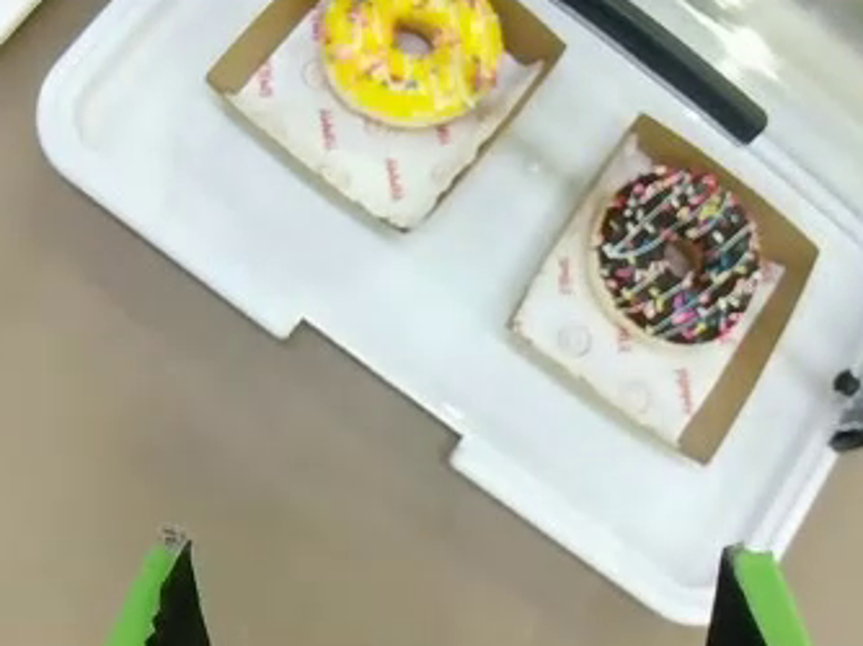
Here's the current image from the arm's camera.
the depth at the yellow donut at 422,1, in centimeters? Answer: 47 cm
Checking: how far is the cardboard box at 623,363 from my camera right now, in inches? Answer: 19 in
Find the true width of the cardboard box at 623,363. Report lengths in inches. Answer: 5 in
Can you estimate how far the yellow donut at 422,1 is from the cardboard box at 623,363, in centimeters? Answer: 22 cm
